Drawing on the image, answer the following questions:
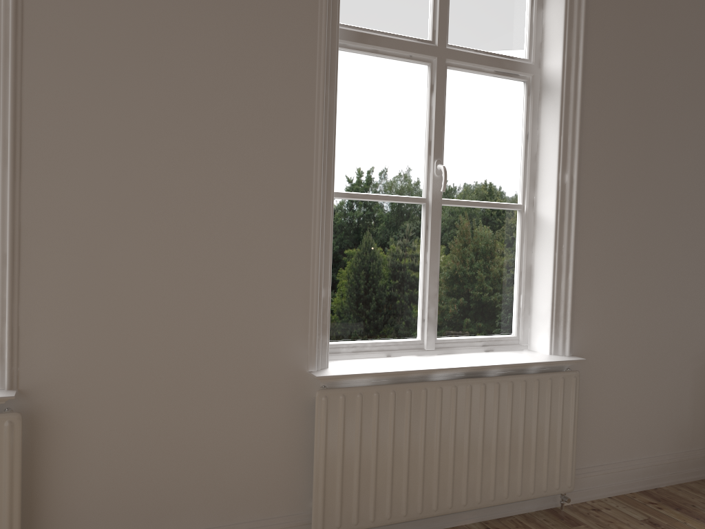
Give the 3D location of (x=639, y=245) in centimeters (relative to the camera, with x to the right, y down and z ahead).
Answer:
(134, -9, 286)

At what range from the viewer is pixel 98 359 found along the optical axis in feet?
6.30

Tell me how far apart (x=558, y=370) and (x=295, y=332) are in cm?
121

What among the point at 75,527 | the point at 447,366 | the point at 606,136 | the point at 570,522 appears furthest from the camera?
the point at 606,136

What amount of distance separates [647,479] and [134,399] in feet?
7.89

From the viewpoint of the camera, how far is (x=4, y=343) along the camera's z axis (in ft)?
5.96

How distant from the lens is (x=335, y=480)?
86.2 inches

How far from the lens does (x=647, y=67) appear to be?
9.27 ft

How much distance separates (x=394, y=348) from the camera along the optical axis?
2.56 m

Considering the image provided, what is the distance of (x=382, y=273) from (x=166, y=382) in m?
0.98

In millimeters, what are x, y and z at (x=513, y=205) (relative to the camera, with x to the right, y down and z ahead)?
(733, -268, 2784)

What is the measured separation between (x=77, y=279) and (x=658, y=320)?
2554 mm

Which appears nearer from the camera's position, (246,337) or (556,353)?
(246,337)

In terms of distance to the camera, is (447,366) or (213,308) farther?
(447,366)

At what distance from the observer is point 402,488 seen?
2.30 m

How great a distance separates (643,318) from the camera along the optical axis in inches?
114

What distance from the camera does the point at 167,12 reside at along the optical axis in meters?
1.95

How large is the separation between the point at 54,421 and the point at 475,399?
151 cm

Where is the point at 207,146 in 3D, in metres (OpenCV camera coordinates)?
(-0.48, -0.39, 2.03)

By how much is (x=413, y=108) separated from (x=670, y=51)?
1330mm

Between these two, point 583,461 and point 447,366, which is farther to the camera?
point 583,461

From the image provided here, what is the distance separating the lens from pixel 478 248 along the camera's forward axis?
274 centimetres

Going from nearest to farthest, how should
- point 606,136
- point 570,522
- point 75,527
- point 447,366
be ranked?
point 75,527 < point 447,366 < point 570,522 < point 606,136
